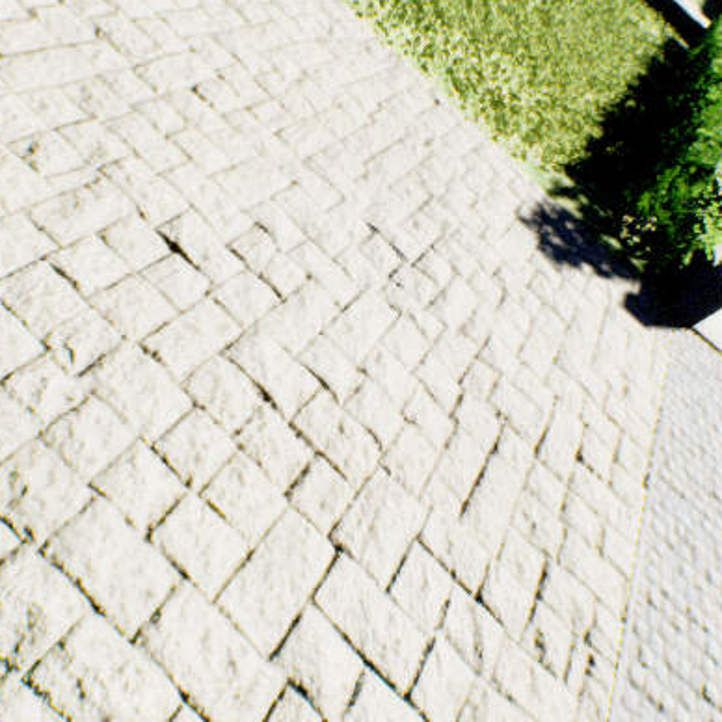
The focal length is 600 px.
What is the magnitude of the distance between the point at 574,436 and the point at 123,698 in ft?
13.7

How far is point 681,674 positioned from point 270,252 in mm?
4640

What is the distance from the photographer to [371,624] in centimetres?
387

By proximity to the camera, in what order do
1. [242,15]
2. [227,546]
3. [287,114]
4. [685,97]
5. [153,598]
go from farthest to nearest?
[685,97]
[242,15]
[287,114]
[227,546]
[153,598]

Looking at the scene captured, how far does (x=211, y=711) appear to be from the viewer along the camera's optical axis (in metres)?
3.25

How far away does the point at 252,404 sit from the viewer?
4.16 metres

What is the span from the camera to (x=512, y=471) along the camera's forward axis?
200 inches

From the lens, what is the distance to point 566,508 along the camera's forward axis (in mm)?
5196

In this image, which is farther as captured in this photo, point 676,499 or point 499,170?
point 499,170

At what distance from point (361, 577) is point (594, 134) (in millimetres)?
9354

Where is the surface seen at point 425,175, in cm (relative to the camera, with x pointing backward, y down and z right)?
(-673, -219, 76)

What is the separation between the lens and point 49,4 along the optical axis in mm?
5019

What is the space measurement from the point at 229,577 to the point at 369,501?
107 cm

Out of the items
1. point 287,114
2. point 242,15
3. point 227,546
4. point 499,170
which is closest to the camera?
point 227,546

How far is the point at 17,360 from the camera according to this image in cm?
354

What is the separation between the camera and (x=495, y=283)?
6348mm

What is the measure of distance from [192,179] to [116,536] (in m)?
2.85

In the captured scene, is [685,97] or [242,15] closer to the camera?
[242,15]

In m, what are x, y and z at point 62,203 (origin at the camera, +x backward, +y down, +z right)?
(-4.15, -1.12, -2.08)

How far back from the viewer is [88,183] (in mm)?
4338

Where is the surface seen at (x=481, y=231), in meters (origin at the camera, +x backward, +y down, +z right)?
(-6.73, -1.52, 1.41)

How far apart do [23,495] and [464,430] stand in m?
3.14

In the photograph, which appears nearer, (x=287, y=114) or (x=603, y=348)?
(x=287, y=114)
